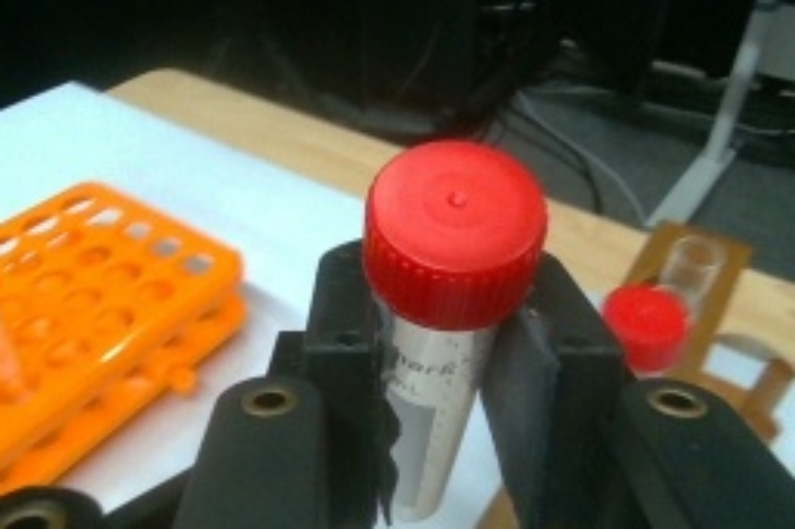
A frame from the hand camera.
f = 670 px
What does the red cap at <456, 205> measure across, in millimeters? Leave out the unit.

17

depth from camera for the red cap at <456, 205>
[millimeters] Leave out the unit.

65

